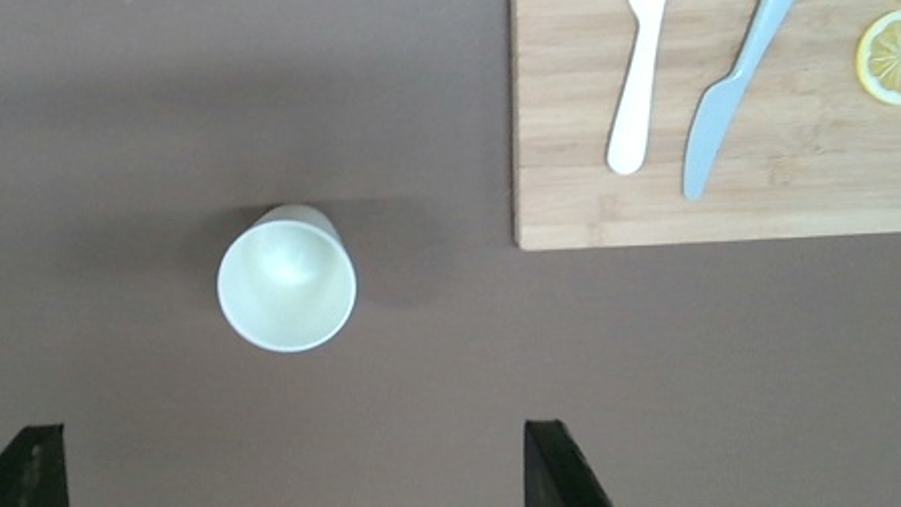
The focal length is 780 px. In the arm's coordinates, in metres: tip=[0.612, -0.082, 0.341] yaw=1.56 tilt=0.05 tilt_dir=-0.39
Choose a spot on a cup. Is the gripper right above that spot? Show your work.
Cup: pixel (286, 278)
Going straight down, the gripper lands at: (333, 160)
Offset right in the image ≈ -0.030 m
Offset up in the image ≈ -0.072 m
Image right, in the arm's axes = (cos(yaw), sin(yaw)) = (cos(1.56), sin(1.56)) = (0.011, 1.000)
Image up, in the arm's axes = (-sin(yaw), cos(yaw)) = (-1.000, 0.011)
Move = offset right × image right + offset up × image up = -0.030 × (0.011, 1.000) + (-0.072) × (-1.000, 0.011) = (0.072, -0.031) m
New position = tip + move = (0.612, -0.082) + (0.072, -0.031) = (0.684, -0.113) m
Distance to move = √(0.072² + (-0.031)²) = 0.078 m
Lined up (within 0.02 m)? 0.078 ≥ 0.02, so no
